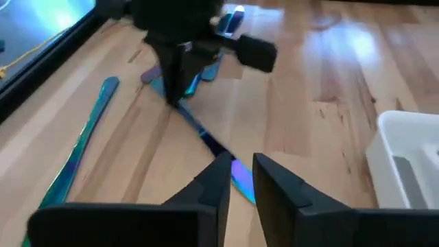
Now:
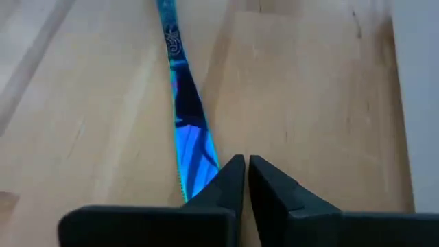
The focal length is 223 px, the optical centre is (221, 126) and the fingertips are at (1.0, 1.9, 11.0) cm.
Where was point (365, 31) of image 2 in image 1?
[353, 167]
